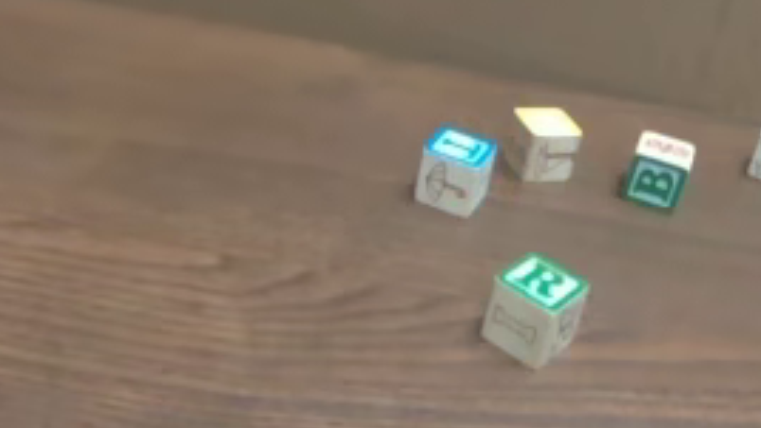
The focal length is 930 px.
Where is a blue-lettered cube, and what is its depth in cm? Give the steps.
Pixel: (455, 154)
Edges: (443, 207), (467, 135)
Size in the image = sqrt((467 - 443)**2 + (207 - 135)**2) = 76 px
Real size ~ 3.8 cm
Distance = focal length * real size / size in the image = 930 * 3.8 / 76 = 46.5 cm
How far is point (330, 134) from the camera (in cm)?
50.9
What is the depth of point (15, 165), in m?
0.431
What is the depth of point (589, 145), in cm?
55.3
